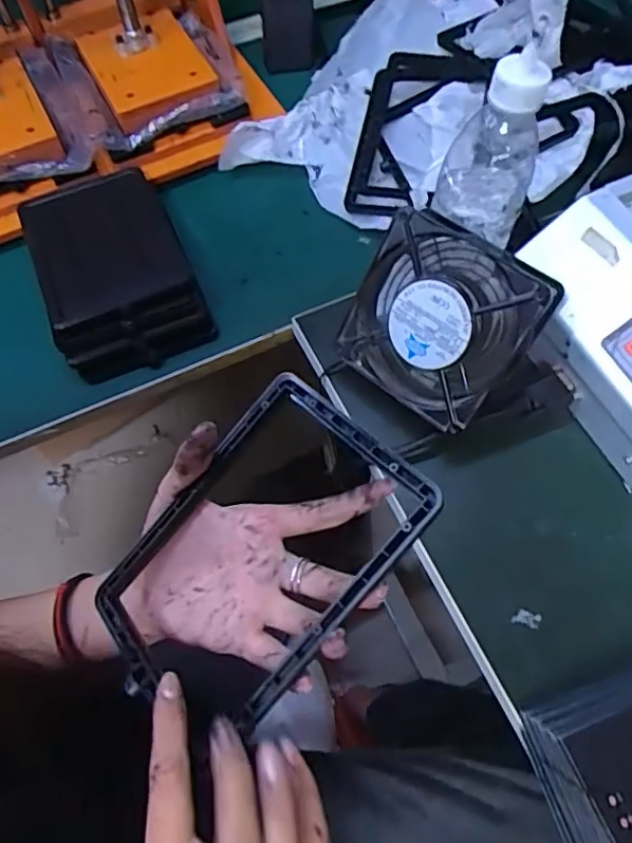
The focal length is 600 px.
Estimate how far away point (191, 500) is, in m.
0.292
